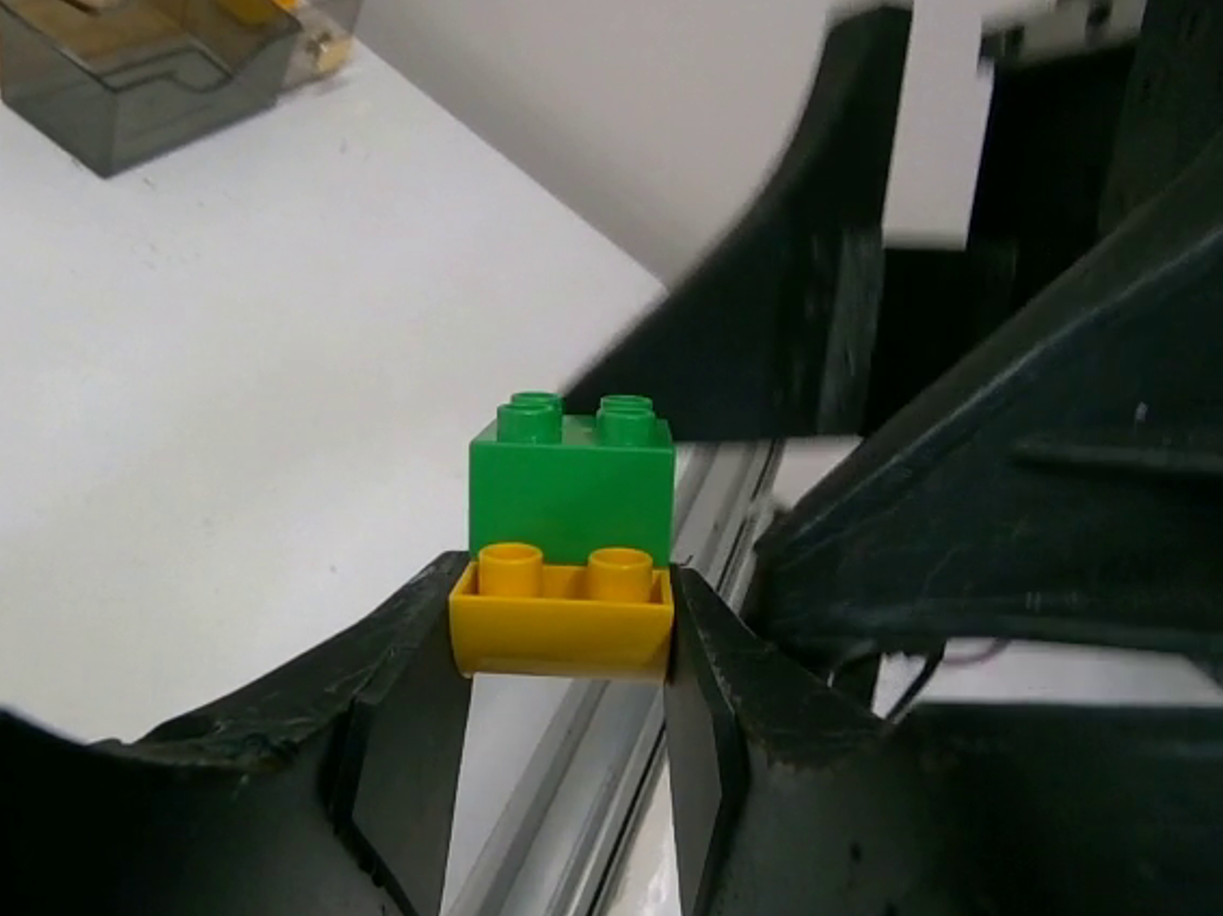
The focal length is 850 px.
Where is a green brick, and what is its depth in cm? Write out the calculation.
Pixel: (569, 485)
Opposite edges: (469, 476), (672, 481)
Size in pixels = √((672 − 469)² + (481 − 476)²) = 203 px
True size ≈ 3.2 cm
Distance from the camera = focal length × true size ÷ size in pixels = 850 × 3.2 ÷ 203 = 13.4 cm
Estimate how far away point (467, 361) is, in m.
0.550
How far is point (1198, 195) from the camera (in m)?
0.102
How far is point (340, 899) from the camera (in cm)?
7.1
